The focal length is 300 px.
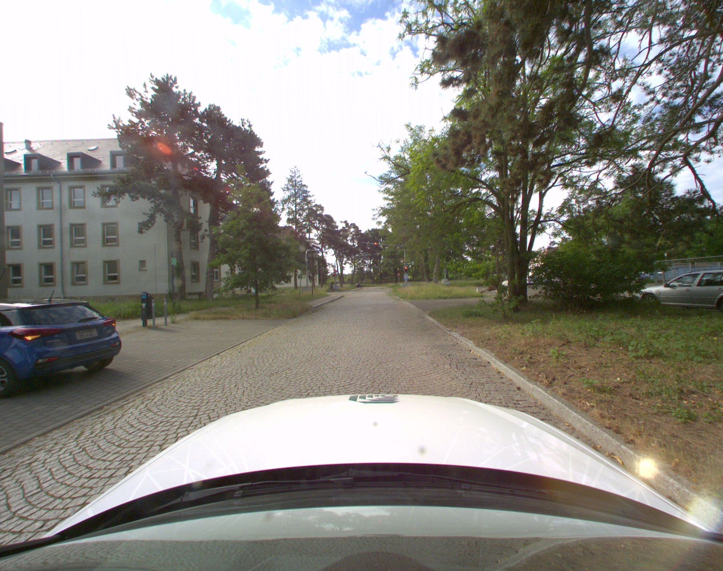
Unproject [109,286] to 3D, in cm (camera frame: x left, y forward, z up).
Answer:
(2294, 2811, -6)

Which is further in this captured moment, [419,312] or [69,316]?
[419,312]

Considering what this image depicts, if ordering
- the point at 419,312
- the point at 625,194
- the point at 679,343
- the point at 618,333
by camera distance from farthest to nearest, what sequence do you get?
1. the point at 419,312
2. the point at 625,194
3. the point at 618,333
4. the point at 679,343

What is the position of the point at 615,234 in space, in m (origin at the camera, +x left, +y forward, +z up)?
(-8.23, 9.50, 1.62)

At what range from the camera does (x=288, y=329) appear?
10631 millimetres

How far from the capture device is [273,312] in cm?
1518

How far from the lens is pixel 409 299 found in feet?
80.3

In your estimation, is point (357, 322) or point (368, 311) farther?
point (368, 311)

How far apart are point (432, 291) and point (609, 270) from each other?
648 inches

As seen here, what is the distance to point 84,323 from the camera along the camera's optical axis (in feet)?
18.7

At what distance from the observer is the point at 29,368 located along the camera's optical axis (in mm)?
4846

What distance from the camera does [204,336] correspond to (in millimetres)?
10086

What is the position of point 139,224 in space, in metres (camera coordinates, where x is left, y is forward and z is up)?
(18.36, 25.33, 5.01)

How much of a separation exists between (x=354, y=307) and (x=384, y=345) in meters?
10.7

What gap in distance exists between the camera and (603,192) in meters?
8.47

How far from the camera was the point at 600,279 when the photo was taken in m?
10.9

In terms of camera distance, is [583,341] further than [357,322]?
No

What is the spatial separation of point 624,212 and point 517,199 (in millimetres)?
4224

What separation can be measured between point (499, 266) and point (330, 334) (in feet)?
18.8

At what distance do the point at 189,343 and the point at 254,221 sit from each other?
9.38 m

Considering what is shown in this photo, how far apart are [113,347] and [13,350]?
134 cm

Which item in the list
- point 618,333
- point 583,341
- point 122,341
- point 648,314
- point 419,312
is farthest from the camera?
point 419,312

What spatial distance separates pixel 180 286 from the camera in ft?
82.6
